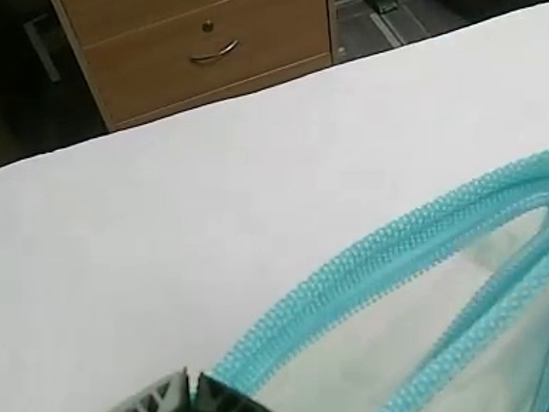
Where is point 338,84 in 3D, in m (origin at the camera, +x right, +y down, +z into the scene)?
(0.061, -0.116, 0.638)

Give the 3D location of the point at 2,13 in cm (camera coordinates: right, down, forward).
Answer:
(-103.1, -72.7, 244.8)

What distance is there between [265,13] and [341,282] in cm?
160.7

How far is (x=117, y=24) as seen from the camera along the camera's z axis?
62.19 inches

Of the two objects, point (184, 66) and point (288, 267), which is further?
point (184, 66)

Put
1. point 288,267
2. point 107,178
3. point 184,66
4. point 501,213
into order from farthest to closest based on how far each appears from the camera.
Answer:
point 184,66, point 107,178, point 288,267, point 501,213

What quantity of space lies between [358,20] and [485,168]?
2141mm

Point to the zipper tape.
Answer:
(398, 278)

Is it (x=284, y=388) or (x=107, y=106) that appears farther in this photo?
(x=107, y=106)

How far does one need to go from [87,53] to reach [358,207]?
1268 millimetres

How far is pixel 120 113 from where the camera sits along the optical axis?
5.755 ft

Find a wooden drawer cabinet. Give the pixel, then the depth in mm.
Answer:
[184, 2], 1591 mm

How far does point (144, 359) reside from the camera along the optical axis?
45.4 cm

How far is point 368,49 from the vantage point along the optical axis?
2397 mm

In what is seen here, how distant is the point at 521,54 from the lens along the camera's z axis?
0.617 metres

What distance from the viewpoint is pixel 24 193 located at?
0.616 metres

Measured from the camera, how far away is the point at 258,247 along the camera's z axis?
51.1 cm

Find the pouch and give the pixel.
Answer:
(439,387)

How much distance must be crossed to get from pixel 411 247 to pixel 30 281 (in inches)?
17.60

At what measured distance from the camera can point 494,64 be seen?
2.016 ft
